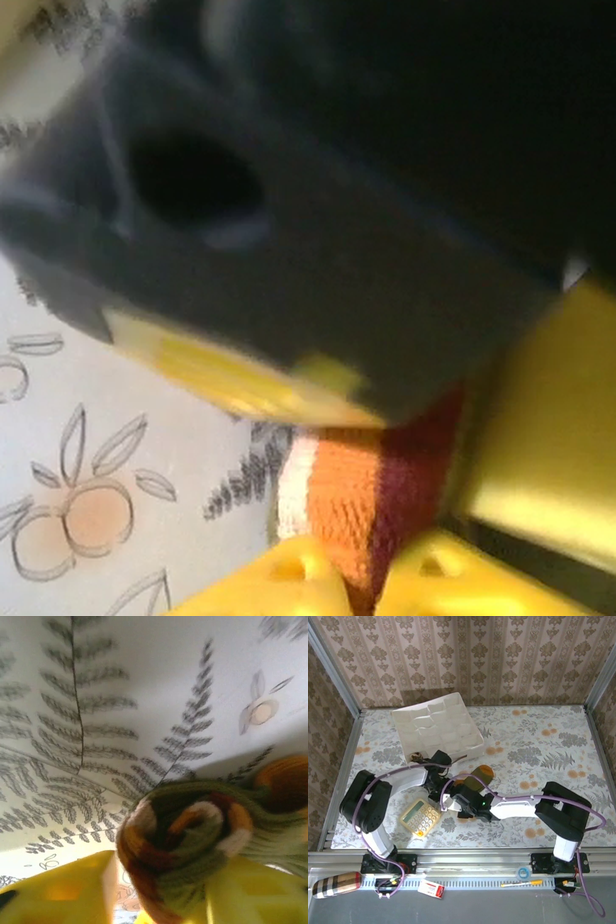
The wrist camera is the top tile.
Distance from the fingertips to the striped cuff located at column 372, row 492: 16 mm.
